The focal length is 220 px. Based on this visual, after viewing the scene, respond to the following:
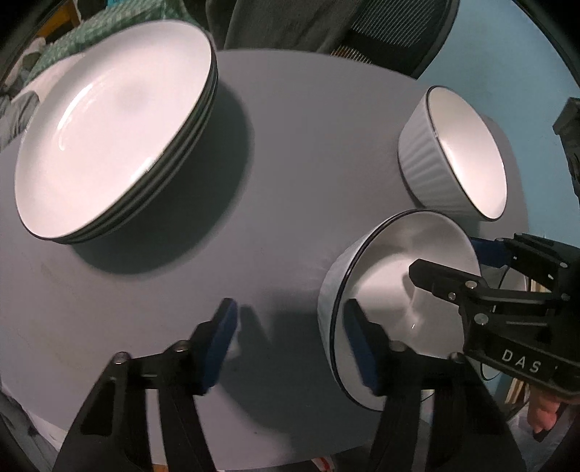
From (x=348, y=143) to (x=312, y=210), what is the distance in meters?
0.069

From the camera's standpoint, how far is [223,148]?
0.145m

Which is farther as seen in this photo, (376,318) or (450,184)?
(376,318)

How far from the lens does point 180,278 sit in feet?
0.445

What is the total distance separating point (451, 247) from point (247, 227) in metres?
0.143

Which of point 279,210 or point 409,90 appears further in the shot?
point 409,90

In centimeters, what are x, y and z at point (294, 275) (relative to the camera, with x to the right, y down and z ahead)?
(0.3, 2.1, 15.1)

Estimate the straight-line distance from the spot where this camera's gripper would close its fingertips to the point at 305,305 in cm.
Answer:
2.5

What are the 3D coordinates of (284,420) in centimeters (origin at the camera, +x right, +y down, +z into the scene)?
(-0.4, 14.6, 14.1)

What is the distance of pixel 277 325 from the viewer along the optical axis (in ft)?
0.480

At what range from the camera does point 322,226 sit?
0.157 meters

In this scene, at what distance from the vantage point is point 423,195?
16.0 centimetres

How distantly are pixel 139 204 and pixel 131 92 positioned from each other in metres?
0.118

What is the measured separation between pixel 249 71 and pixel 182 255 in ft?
0.550

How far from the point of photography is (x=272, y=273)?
14.8cm

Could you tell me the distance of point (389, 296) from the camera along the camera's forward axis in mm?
155

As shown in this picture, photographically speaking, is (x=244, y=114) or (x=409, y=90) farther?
(x=409, y=90)

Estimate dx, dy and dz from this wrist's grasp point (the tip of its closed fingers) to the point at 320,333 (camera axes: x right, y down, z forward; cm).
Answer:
(2.3, 3.1, 2.1)

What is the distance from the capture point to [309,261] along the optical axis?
153 millimetres

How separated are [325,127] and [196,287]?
157mm

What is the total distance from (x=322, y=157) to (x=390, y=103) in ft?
0.379

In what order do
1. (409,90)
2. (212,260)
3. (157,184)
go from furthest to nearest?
(409,90) → (212,260) → (157,184)

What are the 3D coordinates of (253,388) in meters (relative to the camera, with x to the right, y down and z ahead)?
(-0.027, 0.108, 0.139)

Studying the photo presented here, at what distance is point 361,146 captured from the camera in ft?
0.550

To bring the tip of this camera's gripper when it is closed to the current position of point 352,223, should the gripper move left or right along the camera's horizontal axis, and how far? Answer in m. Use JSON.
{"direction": "right", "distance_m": 0.048}

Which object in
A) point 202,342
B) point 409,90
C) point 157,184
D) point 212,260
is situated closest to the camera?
point 202,342

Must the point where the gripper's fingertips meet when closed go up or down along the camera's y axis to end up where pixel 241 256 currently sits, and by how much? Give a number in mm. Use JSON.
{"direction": "up", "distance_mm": 27}
